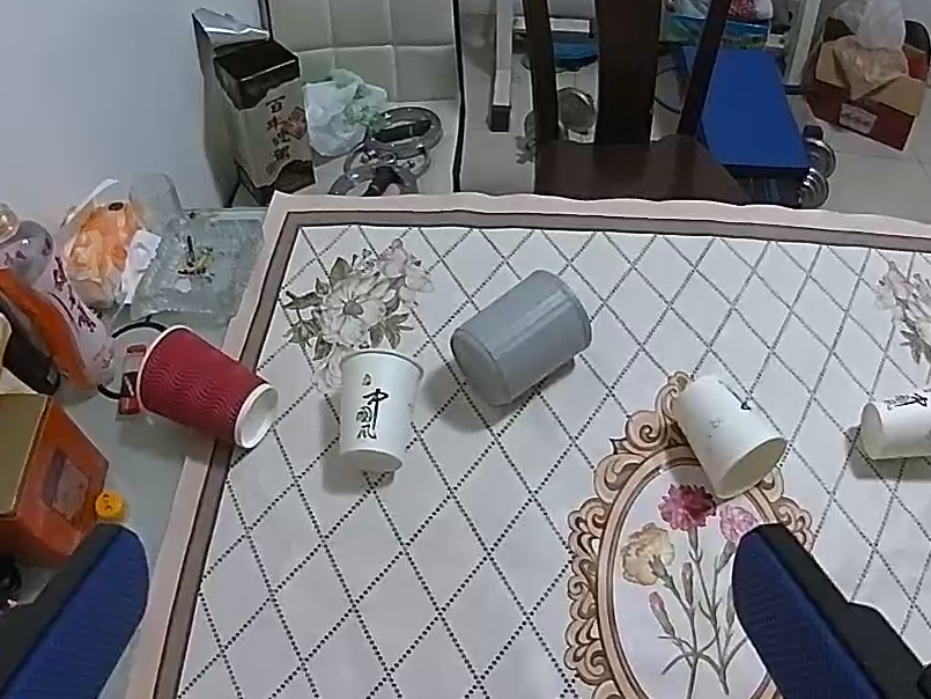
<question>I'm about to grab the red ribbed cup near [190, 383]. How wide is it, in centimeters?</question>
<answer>roughly 7.3 cm</answer>
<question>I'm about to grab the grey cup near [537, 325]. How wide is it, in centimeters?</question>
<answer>roughly 7.8 cm</answer>
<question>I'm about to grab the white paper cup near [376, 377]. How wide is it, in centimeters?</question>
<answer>roughly 6.0 cm</answer>
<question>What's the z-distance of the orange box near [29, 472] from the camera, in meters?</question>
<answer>roughly 0.491 m</answer>
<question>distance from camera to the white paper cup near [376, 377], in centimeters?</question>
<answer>roughly 58.5 cm</answer>
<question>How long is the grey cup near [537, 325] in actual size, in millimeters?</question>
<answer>roughly 119 mm</answer>
